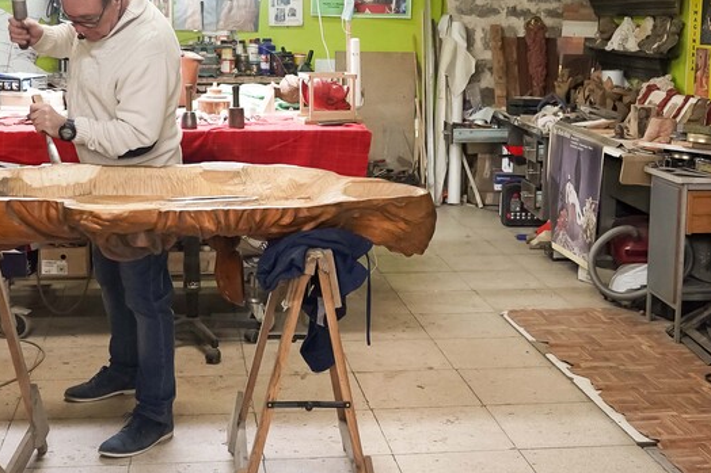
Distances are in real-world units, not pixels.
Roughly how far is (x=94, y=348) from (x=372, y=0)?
165 inches

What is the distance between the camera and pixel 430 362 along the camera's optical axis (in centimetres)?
471

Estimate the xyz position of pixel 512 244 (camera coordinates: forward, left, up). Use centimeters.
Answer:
(702, -102, -5)

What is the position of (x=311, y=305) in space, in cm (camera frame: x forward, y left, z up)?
(344, 14, -22)

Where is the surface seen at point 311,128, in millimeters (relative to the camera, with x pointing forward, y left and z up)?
(5376, 222, 549)

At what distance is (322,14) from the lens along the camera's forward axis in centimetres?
807

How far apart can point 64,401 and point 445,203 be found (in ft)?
15.0

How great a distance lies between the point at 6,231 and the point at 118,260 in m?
0.39

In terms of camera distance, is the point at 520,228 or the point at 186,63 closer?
the point at 186,63

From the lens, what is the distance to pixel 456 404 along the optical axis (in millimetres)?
4215

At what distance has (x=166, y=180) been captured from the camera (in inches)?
138

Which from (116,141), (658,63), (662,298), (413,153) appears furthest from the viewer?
(413,153)

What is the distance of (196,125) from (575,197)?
2236mm

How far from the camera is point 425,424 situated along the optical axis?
13.2 ft

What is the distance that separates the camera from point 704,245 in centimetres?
501

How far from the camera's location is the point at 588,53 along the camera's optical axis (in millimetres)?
7905

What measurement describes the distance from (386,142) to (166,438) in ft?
14.7

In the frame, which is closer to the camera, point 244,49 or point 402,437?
point 402,437

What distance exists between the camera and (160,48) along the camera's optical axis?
12.0 ft

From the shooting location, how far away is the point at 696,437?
12.8 ft

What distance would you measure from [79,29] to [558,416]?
7.41 ft

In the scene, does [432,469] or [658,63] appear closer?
[432,469]

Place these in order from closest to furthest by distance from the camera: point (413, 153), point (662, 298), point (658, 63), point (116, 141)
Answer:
point (116, 141) < point (662, 298) < point (658, 63) < point (413, 153)
